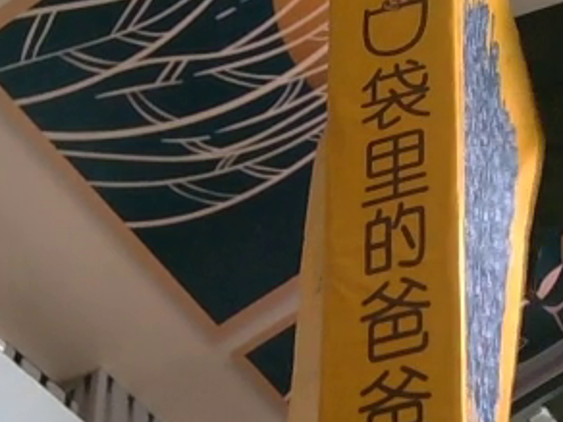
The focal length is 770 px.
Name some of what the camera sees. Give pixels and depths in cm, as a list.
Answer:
- book (390, 259): 7.4 cm

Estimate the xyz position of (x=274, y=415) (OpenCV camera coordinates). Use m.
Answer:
(-0.007, 0.212, 0.782)

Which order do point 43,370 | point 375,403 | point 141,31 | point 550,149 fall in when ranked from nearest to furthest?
point 375,403, point 550,149, point 141,31, point 43,370

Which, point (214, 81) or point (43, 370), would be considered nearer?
point (214, 81)

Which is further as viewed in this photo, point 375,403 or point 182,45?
point 182,45

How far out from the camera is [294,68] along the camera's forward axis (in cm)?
63.2

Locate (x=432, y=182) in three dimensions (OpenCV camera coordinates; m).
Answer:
(0.015, -0.003, 0.076)

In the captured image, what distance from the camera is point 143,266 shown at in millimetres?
687

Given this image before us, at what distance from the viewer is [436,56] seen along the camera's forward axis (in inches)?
3.23

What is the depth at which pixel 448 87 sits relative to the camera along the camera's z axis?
0.08 meters

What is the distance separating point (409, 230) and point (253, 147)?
0.58 metres

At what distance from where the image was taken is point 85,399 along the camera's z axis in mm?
691

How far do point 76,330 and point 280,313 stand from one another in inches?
7.25

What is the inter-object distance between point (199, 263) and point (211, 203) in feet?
0.19

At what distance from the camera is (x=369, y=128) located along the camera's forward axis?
81 mm

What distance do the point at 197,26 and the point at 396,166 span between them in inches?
21.77

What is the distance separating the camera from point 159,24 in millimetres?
605

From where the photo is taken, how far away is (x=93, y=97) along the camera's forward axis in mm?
621
